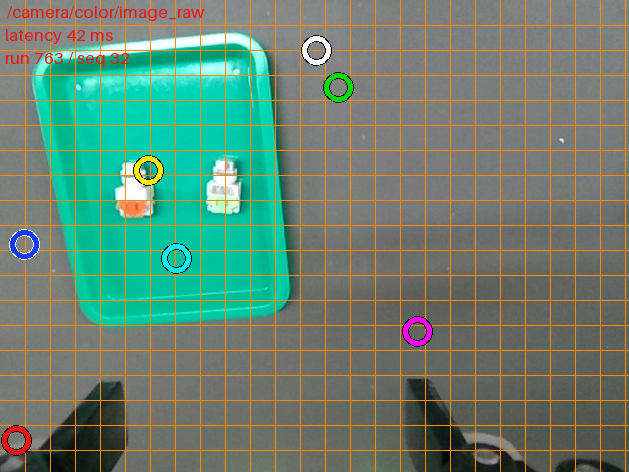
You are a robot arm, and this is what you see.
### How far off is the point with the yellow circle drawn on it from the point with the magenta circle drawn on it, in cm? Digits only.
39.8

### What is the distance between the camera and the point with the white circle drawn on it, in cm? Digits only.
54.3

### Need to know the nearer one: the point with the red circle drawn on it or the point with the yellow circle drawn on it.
point with the yellow circle drawn on it

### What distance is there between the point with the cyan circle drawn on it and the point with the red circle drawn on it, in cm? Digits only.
37.1

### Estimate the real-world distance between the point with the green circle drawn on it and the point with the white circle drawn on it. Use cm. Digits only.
4.8

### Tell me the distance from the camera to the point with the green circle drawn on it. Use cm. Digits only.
55.4

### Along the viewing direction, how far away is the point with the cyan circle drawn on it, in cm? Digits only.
60.3

